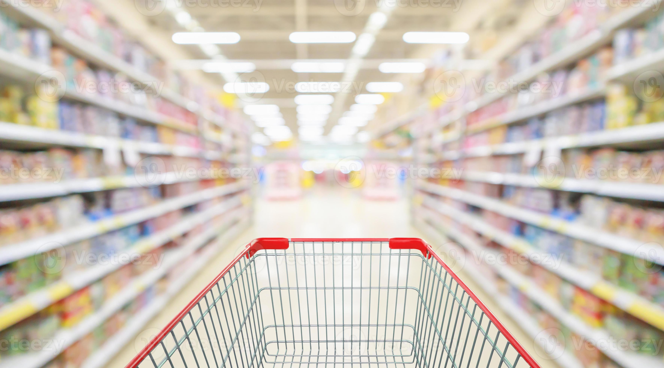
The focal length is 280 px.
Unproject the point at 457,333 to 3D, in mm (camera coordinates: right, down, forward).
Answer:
(923, 1097, 2082)

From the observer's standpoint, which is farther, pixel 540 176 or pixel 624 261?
pixel 540 176

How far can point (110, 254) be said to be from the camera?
1.91 meters

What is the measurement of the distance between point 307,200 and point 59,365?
8.10 m

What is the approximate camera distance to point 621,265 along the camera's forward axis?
1.44 m

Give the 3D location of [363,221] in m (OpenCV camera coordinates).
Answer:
(0.67, 0.79, 6.02)

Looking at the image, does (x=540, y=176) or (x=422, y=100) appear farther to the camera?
(x=422, y=100)

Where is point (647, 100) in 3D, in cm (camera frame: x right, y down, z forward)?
(152, -40, 137)

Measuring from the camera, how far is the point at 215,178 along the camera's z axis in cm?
419

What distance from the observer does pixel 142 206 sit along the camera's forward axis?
2.30 meters

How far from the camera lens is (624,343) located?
140 cm

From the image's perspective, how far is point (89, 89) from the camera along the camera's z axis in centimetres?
175

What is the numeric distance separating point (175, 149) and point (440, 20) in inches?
238

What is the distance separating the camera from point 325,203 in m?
8.88

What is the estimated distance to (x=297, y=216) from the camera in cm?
652

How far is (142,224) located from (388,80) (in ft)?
34.1

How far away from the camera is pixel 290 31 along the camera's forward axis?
5.56m

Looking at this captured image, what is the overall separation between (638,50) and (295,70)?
622 centimetres

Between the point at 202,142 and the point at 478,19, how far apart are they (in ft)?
17.1

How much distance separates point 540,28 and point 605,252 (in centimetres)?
172

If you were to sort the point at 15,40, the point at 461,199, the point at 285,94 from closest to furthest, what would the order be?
the point at 15,40 < the point at 461,199 < the point at 285,94

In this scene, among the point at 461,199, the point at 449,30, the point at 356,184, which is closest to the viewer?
the point at 461,199
